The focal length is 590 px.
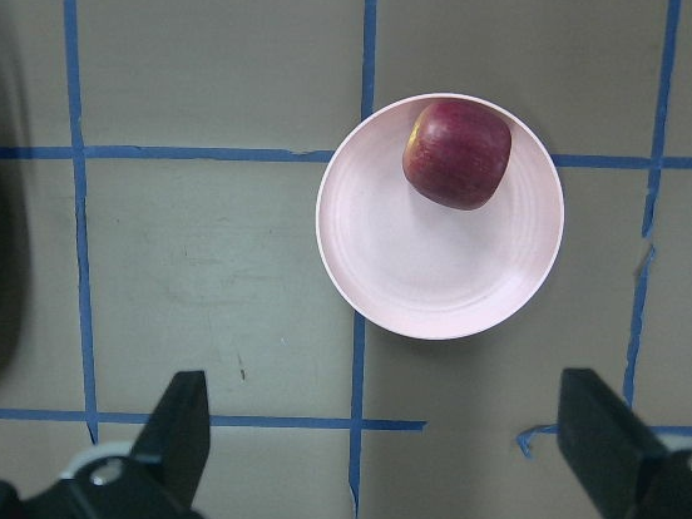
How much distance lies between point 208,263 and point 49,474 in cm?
25.3

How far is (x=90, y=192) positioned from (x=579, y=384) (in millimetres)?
454

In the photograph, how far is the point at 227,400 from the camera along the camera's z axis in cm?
52.9

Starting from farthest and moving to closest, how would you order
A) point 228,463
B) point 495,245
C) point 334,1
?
1. point 228,463
2. point 495,245
3. point 334,1

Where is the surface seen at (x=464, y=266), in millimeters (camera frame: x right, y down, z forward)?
(100, 6, 495)

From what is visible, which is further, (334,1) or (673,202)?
(673,202)

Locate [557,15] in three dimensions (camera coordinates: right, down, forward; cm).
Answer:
(16.8, -19.4, 46.2)

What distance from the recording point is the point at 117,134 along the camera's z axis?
482 millimetres

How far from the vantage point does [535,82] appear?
472mm

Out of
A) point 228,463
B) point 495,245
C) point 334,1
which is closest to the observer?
point 334,1

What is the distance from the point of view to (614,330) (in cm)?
51.5

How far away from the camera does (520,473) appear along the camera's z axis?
54.3cm

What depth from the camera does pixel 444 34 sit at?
1.526 feet

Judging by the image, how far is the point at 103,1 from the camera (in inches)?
18.14

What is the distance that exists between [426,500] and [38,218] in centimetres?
42.7

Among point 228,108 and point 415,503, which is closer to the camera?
point 228,108

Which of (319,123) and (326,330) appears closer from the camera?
(319,123)

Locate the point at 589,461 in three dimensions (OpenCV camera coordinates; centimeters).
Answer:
(5.3, 4.4, 12.9)

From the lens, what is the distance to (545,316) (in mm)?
512

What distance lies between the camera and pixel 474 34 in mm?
465

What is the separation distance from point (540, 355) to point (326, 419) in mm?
198

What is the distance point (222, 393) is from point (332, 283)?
14.1 centimetres
